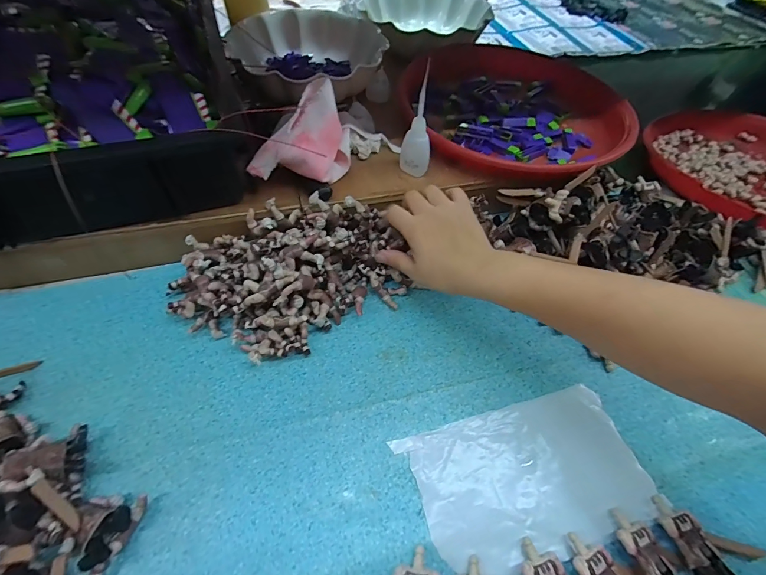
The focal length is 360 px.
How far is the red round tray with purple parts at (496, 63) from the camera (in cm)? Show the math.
Opposite edges: (397, 87), (636, 142)
Real size ≈ 34.7 cm
Size in the image = √((636 − 397)² + (142 − 87)²) = 245 px
Distance = focal length × real size / size in the image = 360 × 34.7 / 245 = 51.0 cm
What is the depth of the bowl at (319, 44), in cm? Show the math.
Opposite edges: (224, 47), (388, 47)
Real size ≈ 23.8 cm
Size in the image = 388 − 224 = 164 px
Distance = focal length × real size / size in the image = 360 × 23.8 / 164 = 52.2 cm
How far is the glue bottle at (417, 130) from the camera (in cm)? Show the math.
Opposite edges: (429, 57), (416, 177)
Real size ≈ 13.3 cm
Size in the image = √((429 − 416)² + (177 − 57)²) = 121 px
Distance = focal length × real size / size in the image = 360 × 13.3 / 121 = 39.6 cm
